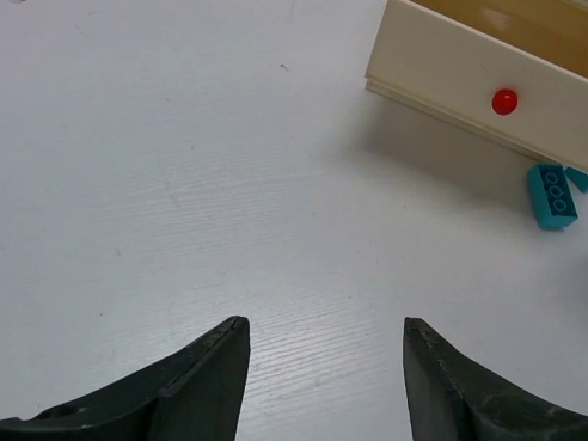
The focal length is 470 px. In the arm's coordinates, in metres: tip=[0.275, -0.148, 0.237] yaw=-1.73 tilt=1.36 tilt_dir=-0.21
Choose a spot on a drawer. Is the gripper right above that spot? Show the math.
Drawer: at (436, 61)
Where the gripper would land: (265, 431)
Error right in the image ≈ 0.098 m
Error up in the image ≈ 0.256 m
Image right, in the arm's axes = (cos(yaw), sin(yaw)) = (cos(-1.73), sin(-1.73)) = (-0.159, -0.987)
Image up, in the arm's axes = (-sin(yaw), cos(yaw)) = (0.987, -0.159)
Move = error right * image right + error up * image up = 0.098 * (-0.159, -0.987) + 0.256 * (0.987, -0.159) = (0.237, -0.137) m
Goal = tip + move = (0.275, -0.148) + (0.237, -0.137) = (0.512, -0.285) m
Length of the move = sqrt(0.237^2 + (-0.137)^2) = 0.274 m
Lined up (within 0.02 m)? 0.274 >= 0.02, so no
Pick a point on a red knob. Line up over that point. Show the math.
Red knob: at (506, 99)
Where the gripper would land: (265, 431)
Error right in the image ≈ 0.154 m
Error up in the image ≈ 0.231 m
Image right, in the arm's axes = (cos(yaw), sin(yaw)) = (cos(-1.73), sin(-1.73)) = (-0.159, -0.987)
Image up, in the arm's axes = (-sin(yaw), cos(yaw)) = (0.987, -0.159)
Move = error right * image right + error up * image up = 0.154 * (-0.159, -0.987) + 0.231 * (0.987, -0.159) = (0.204, -0.189) m
Goal = tip + move = (0.275, -0.148) + (0.204, -0.189) = (0.479, -0.337) m
Length of the move = sqrt(0.204^2 + (-0.189)^2) = 0.278 m
Already lined up (within 0.02 m)? 0.278 >= 0.02, so no
